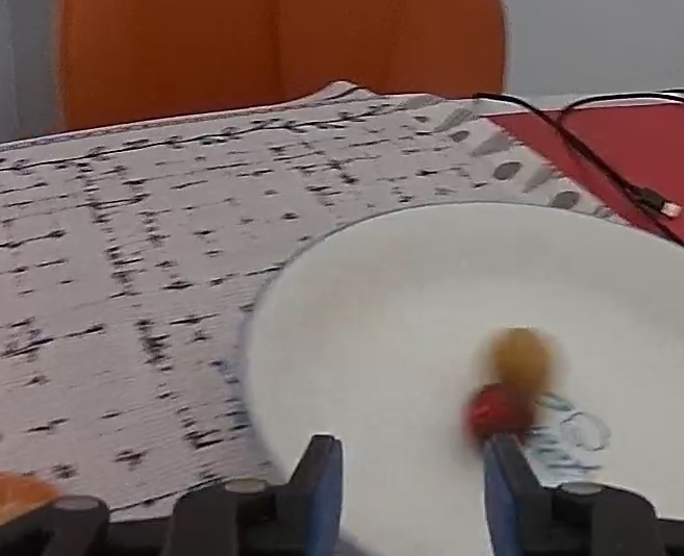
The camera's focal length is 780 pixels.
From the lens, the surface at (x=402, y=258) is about 11.8 in away.
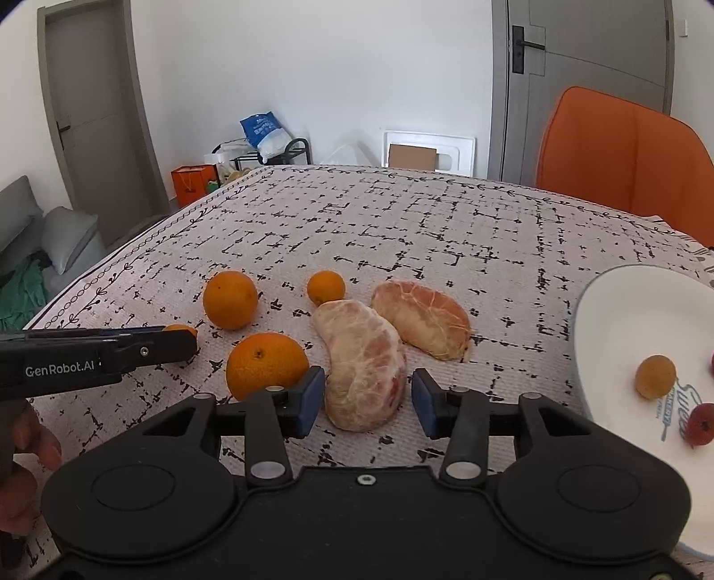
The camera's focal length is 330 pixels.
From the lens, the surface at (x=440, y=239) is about 11.0 in away.
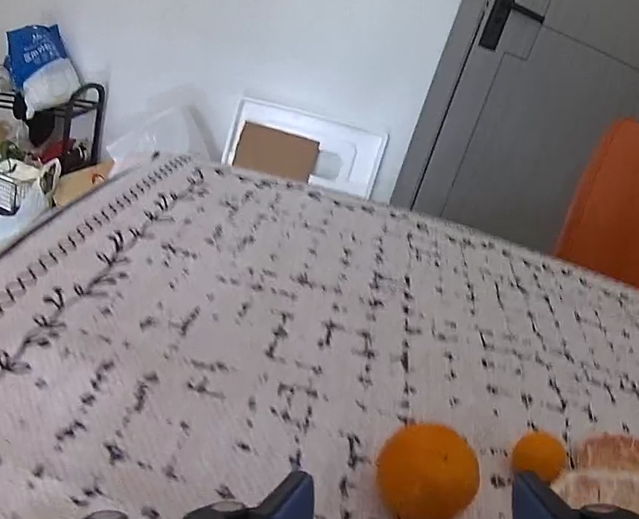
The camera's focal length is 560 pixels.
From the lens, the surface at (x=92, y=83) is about 62.8 in away.
